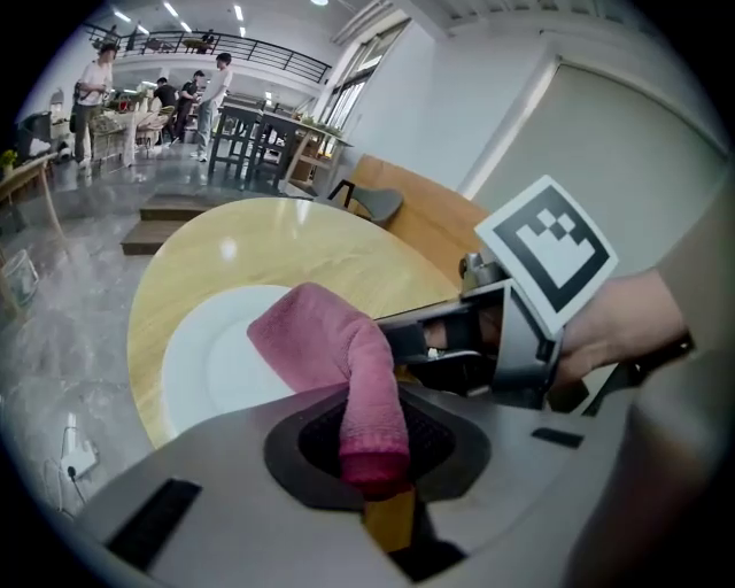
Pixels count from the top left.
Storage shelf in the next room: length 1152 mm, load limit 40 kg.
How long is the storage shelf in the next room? The storage shelf in the next room is 1152 mm long.
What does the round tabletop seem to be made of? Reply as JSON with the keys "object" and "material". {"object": "round tabletop", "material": "wood"}
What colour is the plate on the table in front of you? White
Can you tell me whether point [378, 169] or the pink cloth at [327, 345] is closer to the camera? pink cloth at [327, 345]
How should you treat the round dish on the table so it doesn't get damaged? Gently, without knocking or dropping it
